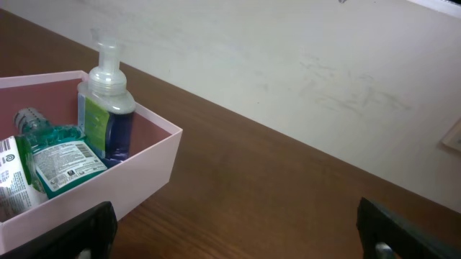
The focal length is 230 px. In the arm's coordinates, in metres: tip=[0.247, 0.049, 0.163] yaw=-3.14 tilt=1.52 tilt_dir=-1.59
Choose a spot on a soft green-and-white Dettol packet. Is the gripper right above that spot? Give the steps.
Soft green-and-white Dettol packet: at (23, 195)
Where the gripper would land: below the image
Error right in the image ≈ -0.147 m
Error up in the image ≈ 0.083 m
Image right, in the arm's axes = (cos(yaw), sin(yaw)) = (cos(-3.14), sin(-3.14)) = (-1.000, -0.002)
Image up, in the arm's axes = (-sin(yaw), cos(yaw)) = (0.002, -1.000)
Move = error right · image right + error up · image up = -0.147 · (-1.000, -0.002) + 0.083 · (0.002, -1.000) = (0.147, -0.083) m
Target = tip + move = (0.247, 0.049) + (0.147, -0.083) = (0.394, -0.034) m
Distance to move = √(0.147² + (-0.083)²) = 0.169 m
Lined up (within 0.02 m)? 0.169 ≥ 0.02, so no
